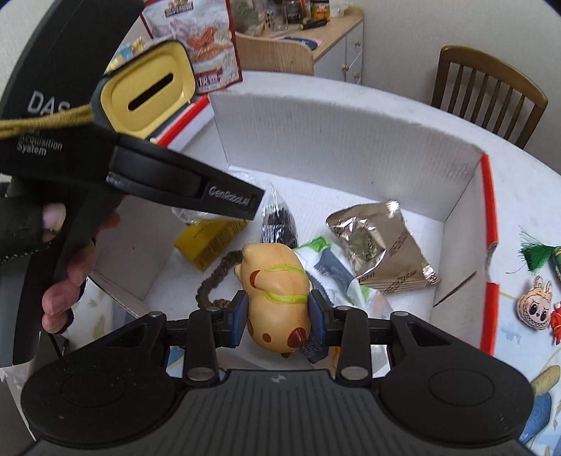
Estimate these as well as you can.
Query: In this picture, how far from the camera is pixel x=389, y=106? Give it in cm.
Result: Approximately 37.0 cm.
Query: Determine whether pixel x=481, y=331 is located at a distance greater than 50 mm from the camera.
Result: Yes.
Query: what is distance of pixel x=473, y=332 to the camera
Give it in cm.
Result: Approximately 11.6 cm.
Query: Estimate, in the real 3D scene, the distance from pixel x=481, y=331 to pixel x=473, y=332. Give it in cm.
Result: Approximately 1.1 cm.
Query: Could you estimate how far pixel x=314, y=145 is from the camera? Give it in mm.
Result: Approximately 248 mm.
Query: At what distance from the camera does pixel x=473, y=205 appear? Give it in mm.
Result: Approximately 170 mm.
